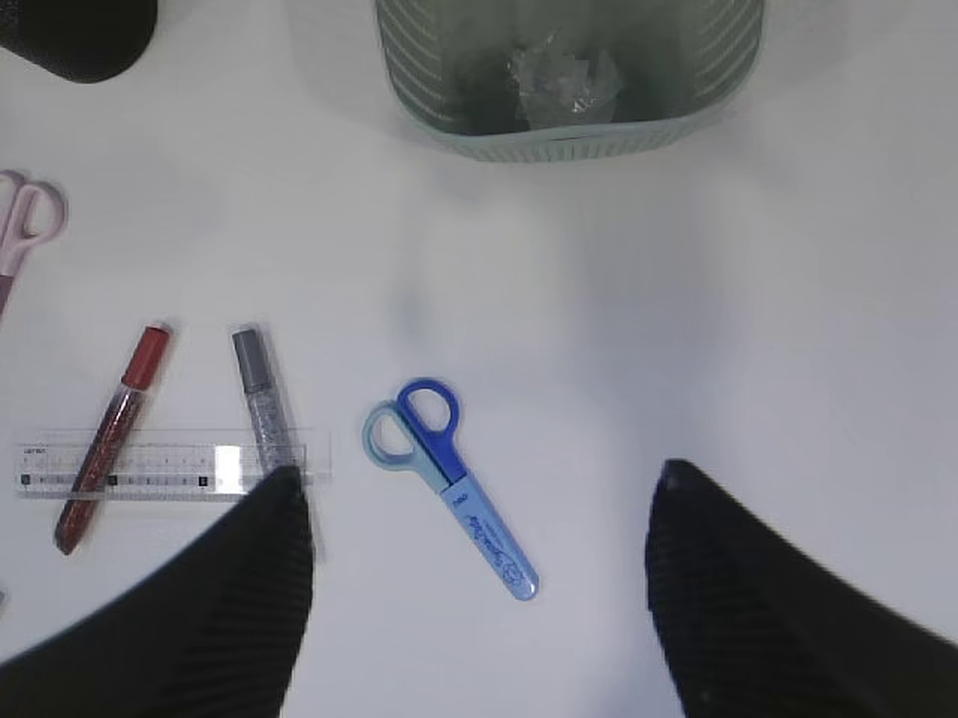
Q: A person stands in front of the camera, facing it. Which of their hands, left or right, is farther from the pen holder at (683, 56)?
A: Right
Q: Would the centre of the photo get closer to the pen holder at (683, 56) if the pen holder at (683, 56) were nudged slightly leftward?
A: Yes
